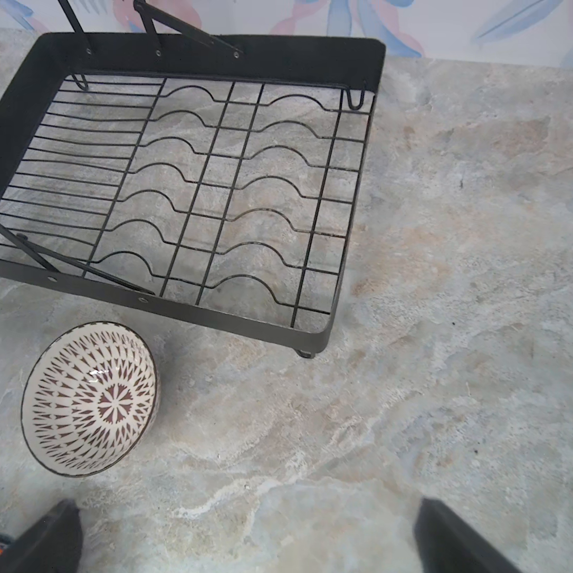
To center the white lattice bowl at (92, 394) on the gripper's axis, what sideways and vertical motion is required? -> Left 14.1 cm, down 11.8 cm
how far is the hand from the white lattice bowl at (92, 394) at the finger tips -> 27.1 cm
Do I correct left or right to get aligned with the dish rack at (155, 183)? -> Left
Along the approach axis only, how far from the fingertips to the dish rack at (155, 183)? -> 36.2 cm
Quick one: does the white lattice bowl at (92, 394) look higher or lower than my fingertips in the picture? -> Higher
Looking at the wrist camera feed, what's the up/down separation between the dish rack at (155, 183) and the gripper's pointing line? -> Up 3.3 cm
